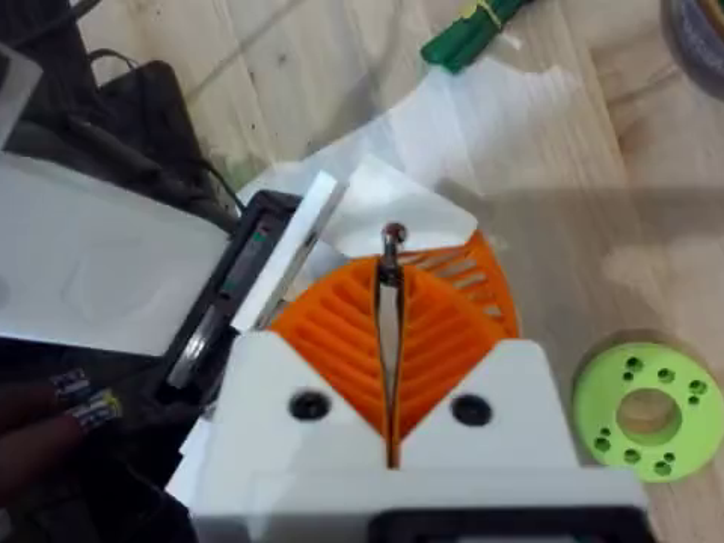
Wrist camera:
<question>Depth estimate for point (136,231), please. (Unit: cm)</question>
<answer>20.0 centimetres</answer>
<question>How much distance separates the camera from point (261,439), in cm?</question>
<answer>10.7 centimetres</answer>
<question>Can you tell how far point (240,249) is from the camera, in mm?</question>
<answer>225 millimetres</answer>
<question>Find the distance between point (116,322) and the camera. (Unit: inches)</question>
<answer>8.2 inches</answer>
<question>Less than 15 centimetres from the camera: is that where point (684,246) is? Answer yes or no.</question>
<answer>No</answer>
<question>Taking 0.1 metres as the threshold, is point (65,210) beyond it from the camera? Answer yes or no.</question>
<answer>Yes</answer>
